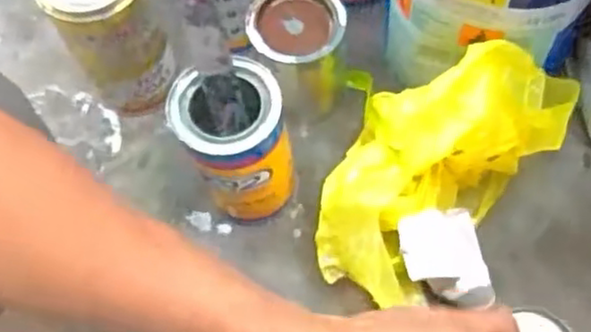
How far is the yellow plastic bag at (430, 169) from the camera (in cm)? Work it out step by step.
Endpoints: (530, 54), (326, 283)
Physical size ≈ 23.0 cm
Apparent size = sqrt((530 - 326)^2 + (283 - 54)^2) = 307 px
Focal length ≈ 680 px
Distance = focal length * physical size / apparent size = 680 * 23.0 / 307 = 50.9 cm
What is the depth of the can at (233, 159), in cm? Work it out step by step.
Endpoints: (233, 58), (274, 215)
Physical size ≈ 12.1 cm
Apparent size = sqrt((274 - 233)^2 + (215 - 58)^2) = 162 px
Distance = focal length * physical size / apparent size = 680 * 12.1 / 162 = 50.8 cm
